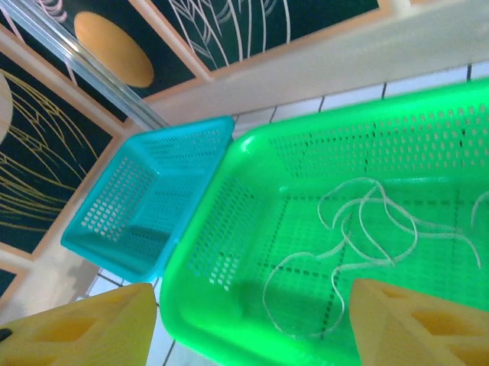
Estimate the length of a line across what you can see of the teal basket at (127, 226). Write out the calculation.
True size ≈ 25.6 cm
Opposite edges: (104, 268), (181, 126)
Size in the image = √((181 - 104)² + (268 - 126)²) = 162 px
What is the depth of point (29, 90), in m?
0.605
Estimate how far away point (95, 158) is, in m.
0.699
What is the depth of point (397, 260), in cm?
29.0
